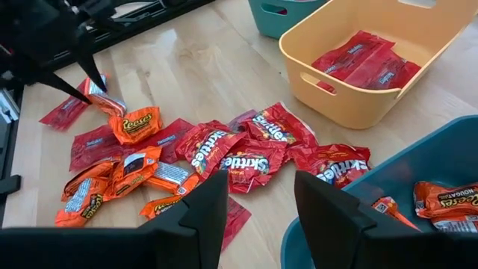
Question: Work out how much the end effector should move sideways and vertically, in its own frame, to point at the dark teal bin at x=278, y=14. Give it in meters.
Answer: Right: 0.046 meters, up: 0.099 meters.

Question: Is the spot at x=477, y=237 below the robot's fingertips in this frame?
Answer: Yes.

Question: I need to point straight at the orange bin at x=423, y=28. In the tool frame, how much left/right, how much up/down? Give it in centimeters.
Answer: Right: 23.2 centimeters, up: 7.7 centimeters.

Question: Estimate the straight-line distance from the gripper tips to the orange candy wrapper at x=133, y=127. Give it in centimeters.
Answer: 27.8 centimeters.

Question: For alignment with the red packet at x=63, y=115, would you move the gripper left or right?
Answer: Left.

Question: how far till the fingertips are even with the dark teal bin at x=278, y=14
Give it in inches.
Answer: 12.3 inches.

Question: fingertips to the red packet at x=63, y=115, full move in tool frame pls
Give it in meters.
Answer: Left: 0.307 meters, down: 0.054 meters, forward: 0.294 meters.

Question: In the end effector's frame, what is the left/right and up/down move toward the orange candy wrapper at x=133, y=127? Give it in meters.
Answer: Left: 0.159 meters, down: 0.051 meters.

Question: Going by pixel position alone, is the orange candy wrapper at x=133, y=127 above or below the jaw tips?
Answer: Above.

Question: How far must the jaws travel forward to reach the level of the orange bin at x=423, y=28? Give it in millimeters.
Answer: 253 millimeters.

